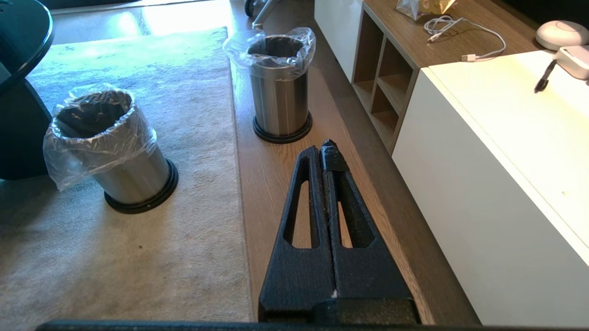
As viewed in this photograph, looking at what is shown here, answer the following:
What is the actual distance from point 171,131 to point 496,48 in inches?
42.01

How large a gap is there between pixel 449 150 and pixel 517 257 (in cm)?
23.1

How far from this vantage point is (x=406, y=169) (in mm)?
818

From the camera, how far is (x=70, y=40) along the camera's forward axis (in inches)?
64.42

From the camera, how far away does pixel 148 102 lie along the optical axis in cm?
125.9

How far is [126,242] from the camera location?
84.4cm

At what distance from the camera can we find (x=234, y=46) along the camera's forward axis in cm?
87.5

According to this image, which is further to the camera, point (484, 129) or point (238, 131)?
point (238, 131)

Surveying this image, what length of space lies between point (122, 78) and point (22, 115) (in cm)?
59.0

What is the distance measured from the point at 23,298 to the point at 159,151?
50.1cm

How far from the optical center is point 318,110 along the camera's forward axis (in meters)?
1.20

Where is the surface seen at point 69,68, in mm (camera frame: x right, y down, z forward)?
(-1111, -486, 1445)

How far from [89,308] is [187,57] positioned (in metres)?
1.17

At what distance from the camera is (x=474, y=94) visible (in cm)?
60.2

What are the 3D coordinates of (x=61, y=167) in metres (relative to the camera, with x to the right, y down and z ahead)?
(-0.568, 0.001, 0.715)

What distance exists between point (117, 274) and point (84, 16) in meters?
1.83

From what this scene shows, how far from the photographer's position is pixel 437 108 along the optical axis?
630 millimetres

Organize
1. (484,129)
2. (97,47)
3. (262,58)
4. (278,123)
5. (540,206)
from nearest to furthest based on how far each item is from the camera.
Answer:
(540,206) < (484,129) < (262,58) < (278,123) < (97,47)

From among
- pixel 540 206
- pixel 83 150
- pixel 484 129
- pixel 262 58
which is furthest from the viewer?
pixel 262 58

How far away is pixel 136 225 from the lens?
2.891ft

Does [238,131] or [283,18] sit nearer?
[238,131]

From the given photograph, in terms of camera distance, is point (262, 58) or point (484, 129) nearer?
point (484, 129)

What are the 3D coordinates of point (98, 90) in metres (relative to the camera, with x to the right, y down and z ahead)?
(-0.530, -0.207, 0.791)
